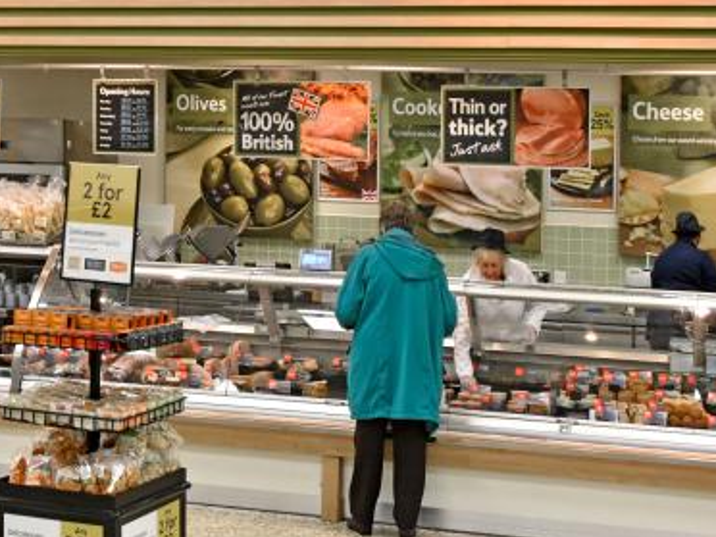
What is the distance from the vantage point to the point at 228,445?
583 cm

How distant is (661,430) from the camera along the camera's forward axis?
550 centimetres

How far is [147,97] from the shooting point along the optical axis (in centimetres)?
658

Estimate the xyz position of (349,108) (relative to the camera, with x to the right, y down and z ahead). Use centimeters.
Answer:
(-5, -90, 668)

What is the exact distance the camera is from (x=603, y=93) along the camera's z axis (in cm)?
952

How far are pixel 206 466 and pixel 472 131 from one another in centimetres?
218

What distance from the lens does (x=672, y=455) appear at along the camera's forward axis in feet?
17.5

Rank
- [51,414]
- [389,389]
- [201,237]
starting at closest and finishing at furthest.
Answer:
[51,414] → [389,389] → [201,237]

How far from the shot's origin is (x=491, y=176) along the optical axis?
9.88 metres

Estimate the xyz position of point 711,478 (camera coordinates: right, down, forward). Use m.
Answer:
(1.53, 0.91, 5.27)

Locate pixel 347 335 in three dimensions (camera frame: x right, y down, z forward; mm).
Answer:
(-58, 361, 6388)

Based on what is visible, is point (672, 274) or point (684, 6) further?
point (672, 274)

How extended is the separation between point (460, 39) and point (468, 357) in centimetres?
160

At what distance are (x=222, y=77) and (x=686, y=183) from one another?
394 cm

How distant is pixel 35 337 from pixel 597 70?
3.75 m

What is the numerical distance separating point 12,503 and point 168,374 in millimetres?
2142

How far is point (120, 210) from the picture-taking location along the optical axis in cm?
430

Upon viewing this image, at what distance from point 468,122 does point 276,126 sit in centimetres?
105

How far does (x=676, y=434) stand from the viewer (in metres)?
5.47

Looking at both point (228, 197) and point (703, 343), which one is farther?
point (228, 197)

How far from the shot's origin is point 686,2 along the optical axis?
5552 millimetres

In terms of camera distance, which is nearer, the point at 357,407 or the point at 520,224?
the point at 357,407

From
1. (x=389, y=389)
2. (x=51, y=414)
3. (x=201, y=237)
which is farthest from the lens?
(x=201, y=237)
